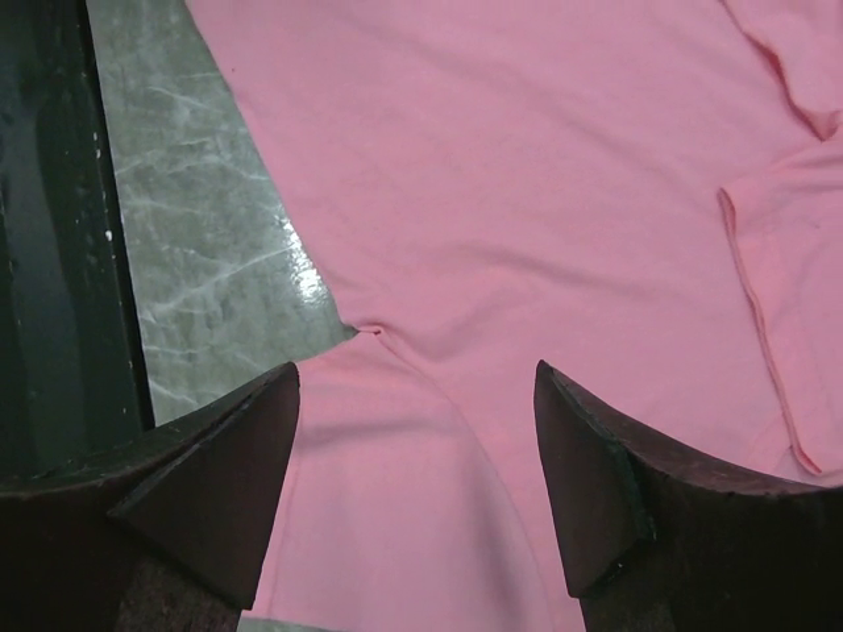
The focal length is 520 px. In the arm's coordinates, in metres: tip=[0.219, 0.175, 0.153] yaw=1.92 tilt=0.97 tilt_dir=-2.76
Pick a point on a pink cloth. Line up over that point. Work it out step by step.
Pink cloth: at (498, 171)
Going straight down, the gripper lands at: (436, 370)
Gap right in the picture ≈ 0.035 m
Gap up in the picture ≈ 0.115 m
Picture right, in the arm's axes = (cos(yaw), sin(yaw)) = (cos(1.92), sin(1.92)) = (-0.342, 0.940)
Picture up, in the arm's axes = (-sin(yaw), cos(yaw)) = (-0.940, -0.342)
Move = gap right × picture right + gap up × picture up = 0.035 × (-0.342, 0.940) + 0.115 × (-0.940, -0.342) = (-0.120, -0.006) m
Goal = tip + move = (0.219, 0.175) + (-0.120, -0.006) = (0.099, 0.169) m
Distance to move = √((-0.120)² + (-0.006)²) = 0.120 m
Lined up before the move (within 0.02 m)? 0.120 ≥ 0.02, so no
